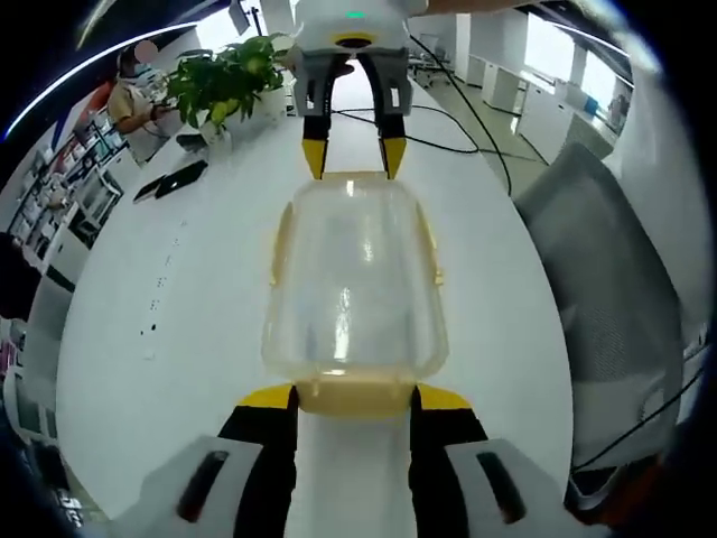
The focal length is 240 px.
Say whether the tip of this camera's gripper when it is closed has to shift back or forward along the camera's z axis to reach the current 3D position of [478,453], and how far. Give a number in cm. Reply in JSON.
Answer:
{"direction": "back", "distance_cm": 7.4}

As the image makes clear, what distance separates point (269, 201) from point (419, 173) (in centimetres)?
25.7

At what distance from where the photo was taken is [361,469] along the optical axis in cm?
17.3

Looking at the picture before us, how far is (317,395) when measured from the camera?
108 mm

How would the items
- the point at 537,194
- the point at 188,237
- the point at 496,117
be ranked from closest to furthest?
1. the point at 537,194
2. the point at 188,237
3. the point at 496,117

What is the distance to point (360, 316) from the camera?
0.675ft

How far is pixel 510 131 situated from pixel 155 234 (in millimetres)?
3400

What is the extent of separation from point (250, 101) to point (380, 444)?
702mm

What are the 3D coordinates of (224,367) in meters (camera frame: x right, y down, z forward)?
(-0.152, 0.103, 0.232)

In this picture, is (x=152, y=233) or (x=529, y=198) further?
(x=152, y=233)

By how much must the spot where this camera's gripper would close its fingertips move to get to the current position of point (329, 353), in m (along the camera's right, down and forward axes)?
(-0.019, 0.013, 0.069)

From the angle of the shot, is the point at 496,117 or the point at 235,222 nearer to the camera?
the point at 235,222

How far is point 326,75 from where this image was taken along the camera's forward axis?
0.446ft

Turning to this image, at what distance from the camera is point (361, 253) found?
0.745 feet

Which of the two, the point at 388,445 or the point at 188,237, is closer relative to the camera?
the point at 388,445

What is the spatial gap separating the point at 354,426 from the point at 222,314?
0.21m

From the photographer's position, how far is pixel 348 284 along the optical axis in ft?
0.71

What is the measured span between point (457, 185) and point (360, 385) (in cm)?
35.9

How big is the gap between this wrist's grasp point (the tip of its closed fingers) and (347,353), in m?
0.07

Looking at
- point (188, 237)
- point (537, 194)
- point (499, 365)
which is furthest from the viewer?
point (188, 237)

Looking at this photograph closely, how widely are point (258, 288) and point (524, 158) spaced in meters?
2.71

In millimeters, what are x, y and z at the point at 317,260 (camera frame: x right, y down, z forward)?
(-36, -17, 226)

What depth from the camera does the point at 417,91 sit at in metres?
0.62

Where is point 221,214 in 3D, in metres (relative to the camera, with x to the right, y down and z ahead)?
(-0.235, -0.111, 0.359)

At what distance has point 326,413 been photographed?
0.353 ft

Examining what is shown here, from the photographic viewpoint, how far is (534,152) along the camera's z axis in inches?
72.20

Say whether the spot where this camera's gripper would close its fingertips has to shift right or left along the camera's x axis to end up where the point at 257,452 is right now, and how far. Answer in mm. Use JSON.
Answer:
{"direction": "left", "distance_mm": 28}
